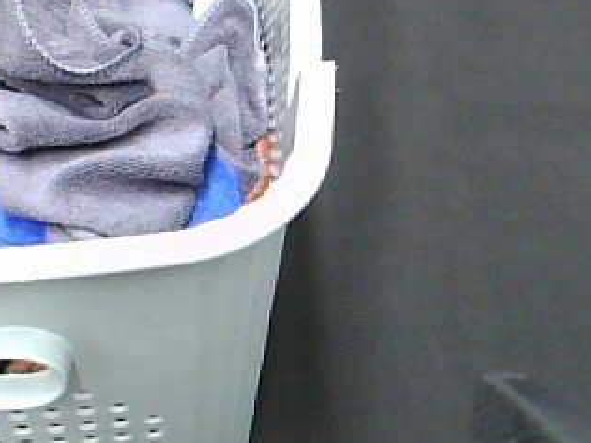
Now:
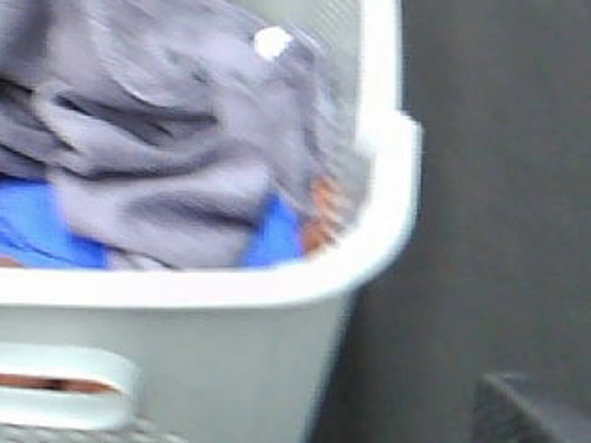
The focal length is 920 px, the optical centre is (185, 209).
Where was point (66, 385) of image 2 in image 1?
[6, 367]
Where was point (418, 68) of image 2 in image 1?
[356, 18]
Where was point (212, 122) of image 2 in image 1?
[142, 87]
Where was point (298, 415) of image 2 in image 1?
[241, 374]
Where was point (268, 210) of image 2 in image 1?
[207, 170]
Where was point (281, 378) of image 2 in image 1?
[215, 338]
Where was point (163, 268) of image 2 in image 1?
[98, 238]
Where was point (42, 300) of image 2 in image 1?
out of view
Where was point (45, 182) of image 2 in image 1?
out of view
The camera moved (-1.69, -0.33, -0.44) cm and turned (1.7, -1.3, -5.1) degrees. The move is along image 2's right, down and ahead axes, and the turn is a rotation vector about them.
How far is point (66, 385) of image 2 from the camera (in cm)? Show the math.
Match in image 1: (6, 367)
Lens distortion: small
Corrected for the turn = (6, 367) rotated by (-1.7, 1.3, 5.1) degrees = (12, 379)
Disparity in x = 12 - 66 = -54 px
Pixels from centre = 12 - 185 = -173 px
Depth = (focal length × move right - pixels from centre × move ahead) / disparity = (920 × (-1.69) - (-173) × (-0.44)) / (-54) = (-1554.8 - 76.12) / (-54) = -1630.92 / (-54) = 30.2 cm
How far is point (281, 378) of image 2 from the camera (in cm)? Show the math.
Match in image 1: (215, 338)
Lens distortion: small
Corrected for the turn = (215, 338) rotated by (-1.7, 1.3, 5.1) degrees = (223, 369)
Disparity in x = 223 - 281 = -58 px
Pixels from centre = 223 - 185 = 38 px
Depth = (focal length × move right - pixels from centre × move ahead) / disparity = (920 × (-1.69) - 38 × (-0.44)) / (-58) = (-1554.8 - (-16.72)) / (-58) = -1538.08 / (-58) = 26.5 cm
